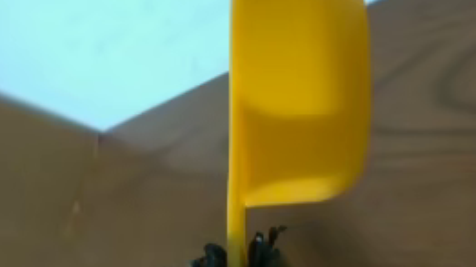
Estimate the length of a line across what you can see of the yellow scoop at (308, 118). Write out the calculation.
True size ≈ 2.9 cm
Edges: (230, 117), (367, 120)
Size in pixels = √((367 − 230)² + (120 − 117)²) = 137 px
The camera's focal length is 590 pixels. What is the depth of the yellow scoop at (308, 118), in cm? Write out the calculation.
Depth = focal length × true size ÷ size in pixels = 590 × 2.9 ÷ 137 = 12.5 cm
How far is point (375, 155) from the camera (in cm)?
43.9
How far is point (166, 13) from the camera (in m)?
0.633
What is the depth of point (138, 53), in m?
0.748
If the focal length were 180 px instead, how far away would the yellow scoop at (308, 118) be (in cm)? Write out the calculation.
Depth = focal length × true size ÷ size in pixels = 180 × 2.9 ÷ 137 = 3.8 cm
